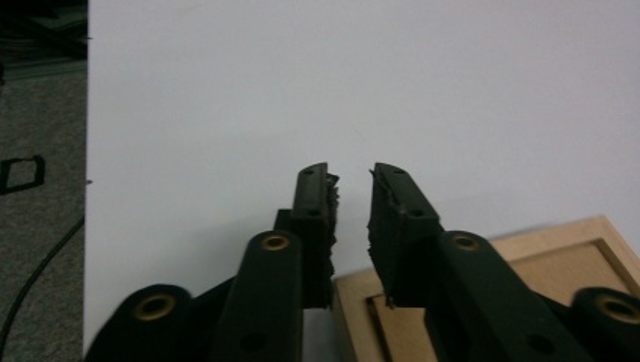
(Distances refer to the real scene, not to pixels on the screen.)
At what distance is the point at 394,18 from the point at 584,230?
8.01 inches

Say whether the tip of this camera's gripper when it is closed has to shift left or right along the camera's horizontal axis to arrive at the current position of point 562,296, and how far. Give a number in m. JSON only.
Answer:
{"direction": "right", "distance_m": 0.082}

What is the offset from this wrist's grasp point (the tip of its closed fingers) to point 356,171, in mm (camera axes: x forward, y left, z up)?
(65, -10, 7)

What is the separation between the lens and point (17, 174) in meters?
0.869

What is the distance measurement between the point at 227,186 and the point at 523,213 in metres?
0.153

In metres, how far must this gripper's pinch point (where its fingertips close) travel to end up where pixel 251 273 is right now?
0.057

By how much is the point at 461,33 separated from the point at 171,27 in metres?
0.220

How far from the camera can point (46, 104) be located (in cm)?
100.4

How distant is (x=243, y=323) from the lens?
0.167 feet

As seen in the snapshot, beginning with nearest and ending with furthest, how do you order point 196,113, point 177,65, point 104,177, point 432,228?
point 432,228 < point 104,177 < point 196,113 < point 177,65

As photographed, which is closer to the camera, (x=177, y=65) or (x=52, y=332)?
(x=177, y=65)

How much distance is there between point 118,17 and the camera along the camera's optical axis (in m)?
0.239

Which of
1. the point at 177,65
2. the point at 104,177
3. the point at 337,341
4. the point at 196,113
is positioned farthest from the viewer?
the point at 177,65

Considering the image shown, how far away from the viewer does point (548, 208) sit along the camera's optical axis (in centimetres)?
17.2

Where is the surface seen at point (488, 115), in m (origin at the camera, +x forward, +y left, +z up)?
(0.208, -0.107, 0.042)

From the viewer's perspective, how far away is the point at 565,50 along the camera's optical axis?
254 millimetres

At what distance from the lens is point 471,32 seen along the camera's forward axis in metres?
0.258

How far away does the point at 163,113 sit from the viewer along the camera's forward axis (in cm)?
19.1

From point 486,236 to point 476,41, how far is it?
0.550ft

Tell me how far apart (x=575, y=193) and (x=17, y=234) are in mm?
1068

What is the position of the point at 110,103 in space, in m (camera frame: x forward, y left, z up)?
(0.192, 0.124, 0.046)

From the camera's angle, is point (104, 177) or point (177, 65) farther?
point (177, 65)

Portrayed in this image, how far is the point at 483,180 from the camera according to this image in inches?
7.06

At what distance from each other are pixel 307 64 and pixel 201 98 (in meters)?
0.074

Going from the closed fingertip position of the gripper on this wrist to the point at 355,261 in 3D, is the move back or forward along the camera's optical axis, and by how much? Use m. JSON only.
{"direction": "forward", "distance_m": 0.038}

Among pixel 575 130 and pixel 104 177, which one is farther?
pixel 575 130

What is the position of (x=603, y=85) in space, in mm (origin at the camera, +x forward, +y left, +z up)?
(233, -203, 69)
